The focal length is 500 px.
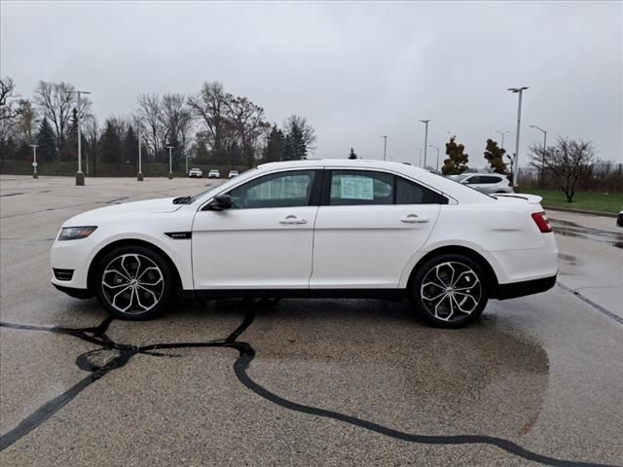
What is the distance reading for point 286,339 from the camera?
446 centimetres

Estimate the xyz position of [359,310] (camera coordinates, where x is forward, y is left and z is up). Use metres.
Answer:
(5.37, -0.52, -0.84)

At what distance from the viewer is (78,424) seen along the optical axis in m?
3.00

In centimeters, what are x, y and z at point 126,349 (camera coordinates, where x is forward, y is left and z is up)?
(418, 156, -98)

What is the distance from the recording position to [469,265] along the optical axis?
474 cm

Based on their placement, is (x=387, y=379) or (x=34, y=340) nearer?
(x=387, y=379)

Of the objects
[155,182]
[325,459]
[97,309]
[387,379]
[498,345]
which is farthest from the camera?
[155,182]

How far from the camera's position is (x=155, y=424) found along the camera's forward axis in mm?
3014

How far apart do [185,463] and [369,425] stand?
1091mm

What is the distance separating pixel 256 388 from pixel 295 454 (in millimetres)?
845

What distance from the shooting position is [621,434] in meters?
2.92

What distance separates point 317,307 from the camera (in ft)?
17.9

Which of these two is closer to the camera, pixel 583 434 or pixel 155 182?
pixel 583 434

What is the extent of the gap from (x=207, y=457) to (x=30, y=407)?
137 cm

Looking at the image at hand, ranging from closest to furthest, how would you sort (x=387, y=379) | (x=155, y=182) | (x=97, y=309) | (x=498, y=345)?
(x=387, y=379)
(x=498, y=345)
(x=97, y=309)
(x=155, y=182)

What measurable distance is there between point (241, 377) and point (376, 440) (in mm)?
1198

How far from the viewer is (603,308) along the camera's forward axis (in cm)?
557

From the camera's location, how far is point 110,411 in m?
3.17

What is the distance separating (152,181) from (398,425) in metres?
51.5

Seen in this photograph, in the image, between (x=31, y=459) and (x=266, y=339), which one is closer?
(x=31, y=459)

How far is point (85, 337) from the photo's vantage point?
14.7ft

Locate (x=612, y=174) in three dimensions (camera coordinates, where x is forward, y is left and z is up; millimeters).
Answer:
(39562, -24040, 4699)

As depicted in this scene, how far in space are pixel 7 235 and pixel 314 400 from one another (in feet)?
33.0
